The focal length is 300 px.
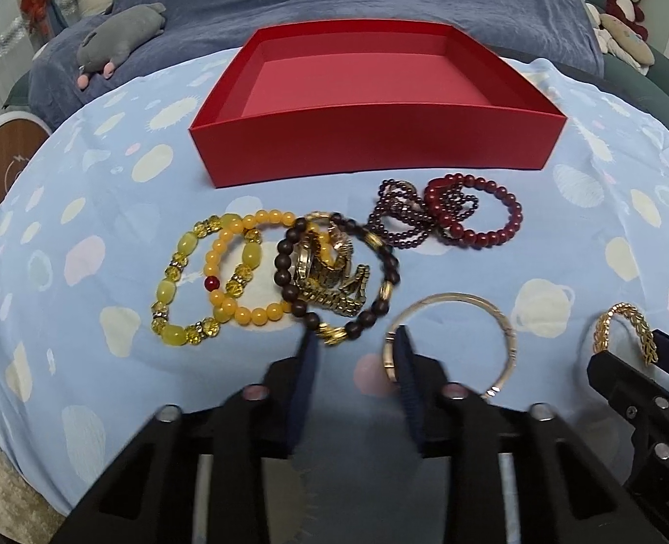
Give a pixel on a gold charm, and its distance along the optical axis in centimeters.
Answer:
(333, 278), 13.5 centimeters

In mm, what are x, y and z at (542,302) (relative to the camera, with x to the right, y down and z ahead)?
(107, 17, 127)

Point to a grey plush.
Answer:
(120, 36)

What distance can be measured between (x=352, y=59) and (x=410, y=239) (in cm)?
26.6

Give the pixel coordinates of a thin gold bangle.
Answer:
(455, 296)

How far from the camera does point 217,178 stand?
17.5 centimetres

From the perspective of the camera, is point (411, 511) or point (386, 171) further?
point (386, 171)

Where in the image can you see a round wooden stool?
(4, 171)

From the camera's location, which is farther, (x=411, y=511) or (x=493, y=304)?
(x=493, y=304)

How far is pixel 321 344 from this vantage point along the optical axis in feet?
0.420

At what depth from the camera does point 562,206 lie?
15.8 cm

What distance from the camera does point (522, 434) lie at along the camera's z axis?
5.9cm

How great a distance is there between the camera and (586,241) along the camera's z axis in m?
0.142

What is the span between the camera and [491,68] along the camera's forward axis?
20.6 cm

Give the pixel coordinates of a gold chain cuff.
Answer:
[624, 314]

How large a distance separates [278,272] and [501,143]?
0.158 metres

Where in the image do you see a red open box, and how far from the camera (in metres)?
[378, 137], 0.157 metres

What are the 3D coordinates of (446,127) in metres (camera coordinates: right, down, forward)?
(0.064, -0.084, 0.150)

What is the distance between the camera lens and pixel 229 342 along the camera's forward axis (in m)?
0.131

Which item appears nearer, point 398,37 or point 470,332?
point 470,332

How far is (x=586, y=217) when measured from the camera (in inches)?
5.94

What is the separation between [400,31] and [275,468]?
0.419 m

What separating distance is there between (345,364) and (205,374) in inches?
2.54
